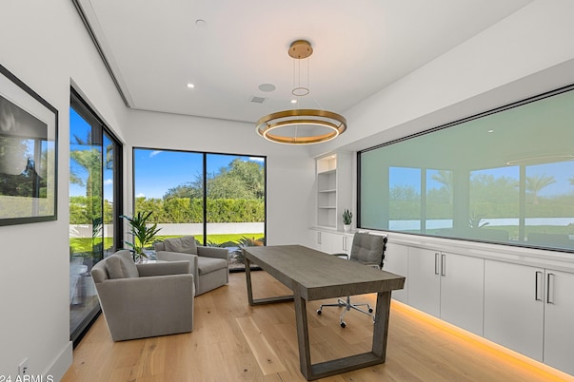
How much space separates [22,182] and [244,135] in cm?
442

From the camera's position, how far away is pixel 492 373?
240 centimetres

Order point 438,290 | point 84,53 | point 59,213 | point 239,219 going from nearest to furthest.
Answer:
point 59,213, point 84,53, point 438,290, point 239,219

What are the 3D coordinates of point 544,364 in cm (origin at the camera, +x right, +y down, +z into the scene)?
(212, 144, 242)

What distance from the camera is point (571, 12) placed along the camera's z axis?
2190 millimetres

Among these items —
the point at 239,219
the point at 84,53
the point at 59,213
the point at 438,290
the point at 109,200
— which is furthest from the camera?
the point at 239,219

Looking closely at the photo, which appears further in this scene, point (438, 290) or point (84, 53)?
point (438, 290)

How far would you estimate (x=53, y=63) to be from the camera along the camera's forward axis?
2.20m

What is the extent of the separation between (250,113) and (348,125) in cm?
176

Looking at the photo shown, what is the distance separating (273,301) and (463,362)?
7.46ft

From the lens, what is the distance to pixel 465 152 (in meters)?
3.60

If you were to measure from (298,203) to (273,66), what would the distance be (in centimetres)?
331

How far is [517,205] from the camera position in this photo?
9.88 ft

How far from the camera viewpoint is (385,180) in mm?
4955

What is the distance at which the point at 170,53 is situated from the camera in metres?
3.34

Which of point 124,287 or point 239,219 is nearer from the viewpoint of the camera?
point 124,287

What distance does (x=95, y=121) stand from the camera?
11.6 ft

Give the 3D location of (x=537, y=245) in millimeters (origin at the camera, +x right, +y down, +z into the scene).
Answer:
(2398, 525, 2825)

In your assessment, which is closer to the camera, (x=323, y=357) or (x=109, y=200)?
(x=323, y=357)

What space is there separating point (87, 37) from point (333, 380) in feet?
12.4

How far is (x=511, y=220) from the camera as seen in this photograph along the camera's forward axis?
306 cm

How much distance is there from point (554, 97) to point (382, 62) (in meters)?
1.66

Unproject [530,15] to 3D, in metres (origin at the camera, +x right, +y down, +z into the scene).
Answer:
(2.00, -1.44, 2.45)
